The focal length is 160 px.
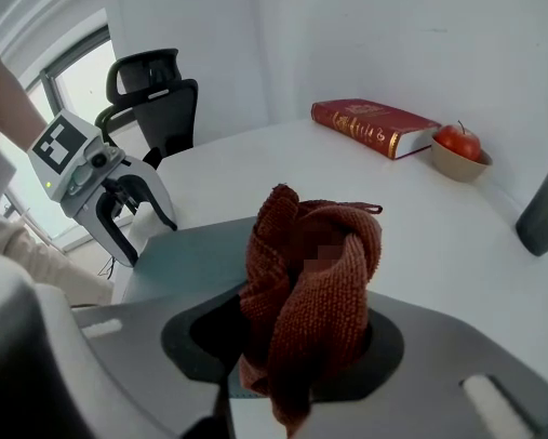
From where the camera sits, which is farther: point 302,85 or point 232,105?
point 232,105

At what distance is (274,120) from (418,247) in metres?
1.338

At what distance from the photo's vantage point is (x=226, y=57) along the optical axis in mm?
840

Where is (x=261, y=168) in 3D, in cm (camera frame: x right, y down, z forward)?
(-2.3, -8.7, 26.8)

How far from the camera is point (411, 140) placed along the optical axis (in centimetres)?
21.1

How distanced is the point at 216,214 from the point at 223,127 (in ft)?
4.347

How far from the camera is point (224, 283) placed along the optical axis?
13.8cm

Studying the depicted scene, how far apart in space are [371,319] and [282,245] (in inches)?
2.13

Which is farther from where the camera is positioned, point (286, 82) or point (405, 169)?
point (286, 82)

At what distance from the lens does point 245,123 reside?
1.257 metres

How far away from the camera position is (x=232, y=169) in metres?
0.280

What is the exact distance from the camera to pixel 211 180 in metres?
0.266

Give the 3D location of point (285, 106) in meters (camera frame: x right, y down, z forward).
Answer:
(0.068, -0.714, 0.891)

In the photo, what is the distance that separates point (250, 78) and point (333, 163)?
4.185 ft

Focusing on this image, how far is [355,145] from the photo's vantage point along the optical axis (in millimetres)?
281

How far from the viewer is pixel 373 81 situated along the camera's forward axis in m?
0.320

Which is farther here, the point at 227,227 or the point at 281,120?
the point at 281,120
